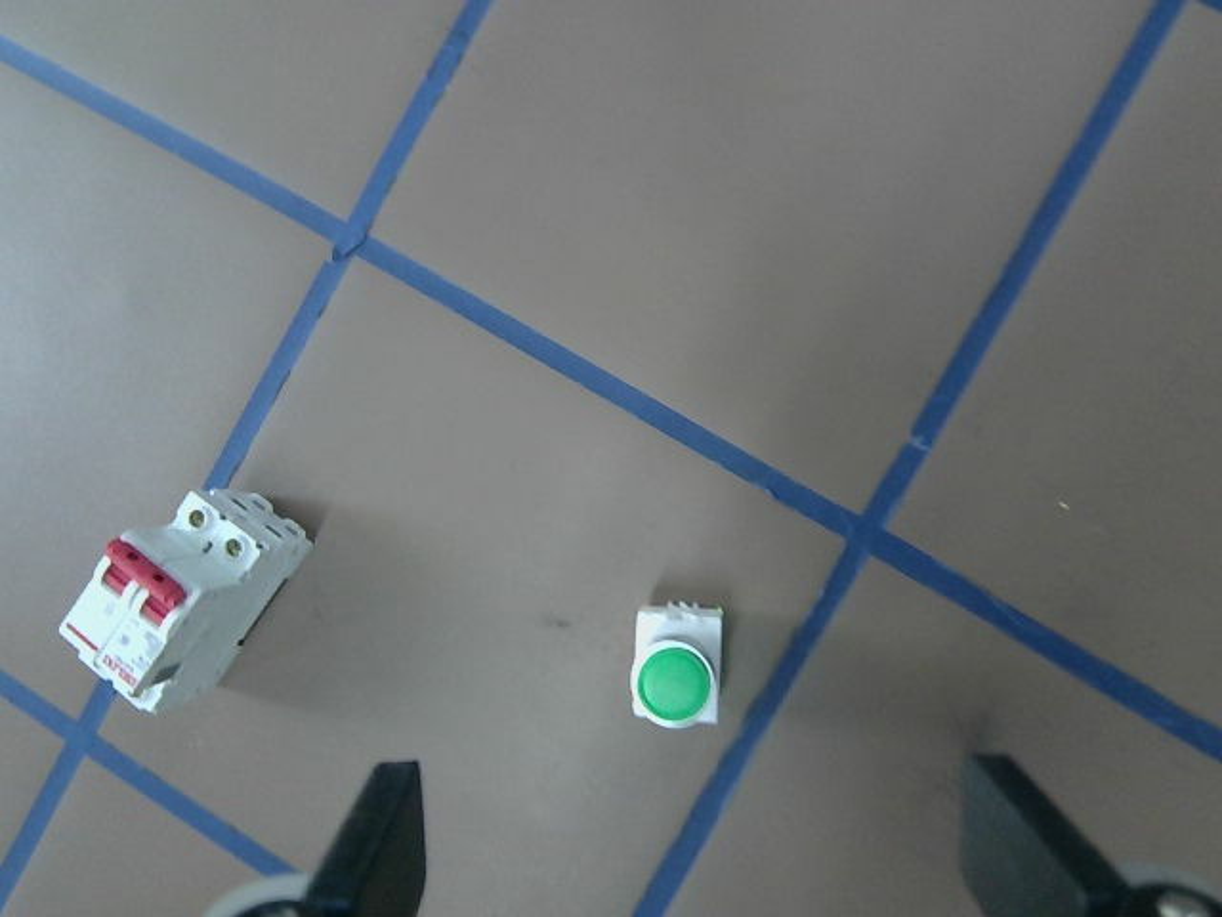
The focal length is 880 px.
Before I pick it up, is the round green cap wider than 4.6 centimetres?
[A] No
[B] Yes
[A] No
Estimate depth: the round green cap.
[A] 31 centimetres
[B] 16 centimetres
[A] 31 centimetres
